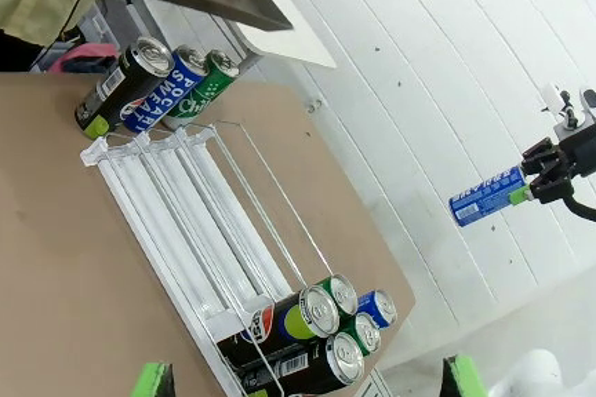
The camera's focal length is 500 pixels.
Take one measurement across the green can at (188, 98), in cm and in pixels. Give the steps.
Actual span ≈ 13.4 cm
Opposite edges: (164, 123), (230, 58)
Span in pixels = √((230 − 164)² + (123 − 58)²) = 93 px
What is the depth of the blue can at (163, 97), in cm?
63.8
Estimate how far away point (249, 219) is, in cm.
75.8
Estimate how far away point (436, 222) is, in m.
1.911
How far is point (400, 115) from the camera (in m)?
1.909
